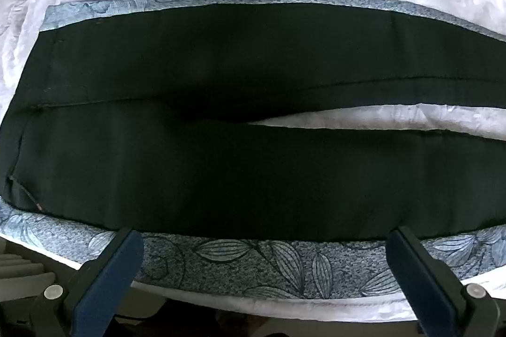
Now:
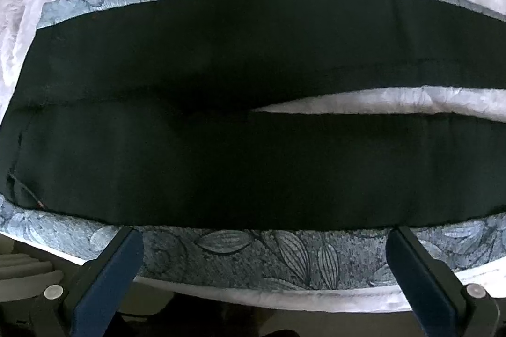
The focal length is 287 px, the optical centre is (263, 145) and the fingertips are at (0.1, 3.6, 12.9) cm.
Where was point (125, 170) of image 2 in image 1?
[124, 176]
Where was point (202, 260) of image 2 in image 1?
[200, 267]
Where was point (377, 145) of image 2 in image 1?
[371, 160]
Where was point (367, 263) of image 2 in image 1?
[360, 274]
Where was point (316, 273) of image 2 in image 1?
[310, 283]
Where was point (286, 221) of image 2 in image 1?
[281, 230]
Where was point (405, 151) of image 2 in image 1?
[399, 166]
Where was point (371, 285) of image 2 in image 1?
[364, 295]
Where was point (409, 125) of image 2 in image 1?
[403, 140]
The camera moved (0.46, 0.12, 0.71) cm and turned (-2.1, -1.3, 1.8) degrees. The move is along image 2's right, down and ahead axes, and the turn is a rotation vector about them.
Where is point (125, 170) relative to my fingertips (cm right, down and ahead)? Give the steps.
In image 1: (124, 176)
Lens distortion: too large to triangulate
Depth by eye ~ 24.3 cm
Right of the camera ~ -12.8 cm
Down from the camera ~ 2.3 cm
Offset = (right, down, depth) - fingertips = (-12.8, 2.3, 24.3) - (0.1, 3.6, 12.9) = (-12.9, -1.3, 11.4) cm
Is that point where the fingertips would close? no
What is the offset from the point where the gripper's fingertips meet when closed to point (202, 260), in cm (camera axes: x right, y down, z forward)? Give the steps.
In image 1: (200, 267)
Lens distortion: too large to triangulate
Depth by eye ~ 21.7 cm
Right of the camera ~ -5.0 cm
Down from the camera ~ 9.4 cm
Offset = (right, down, depth) - fingertips = (-5.0, 9.4, 21.7) - (0.1, 3.6, 12.9) = (-5.1, 5.8, 8.8) cm
Is that point where the fingertips would close? no
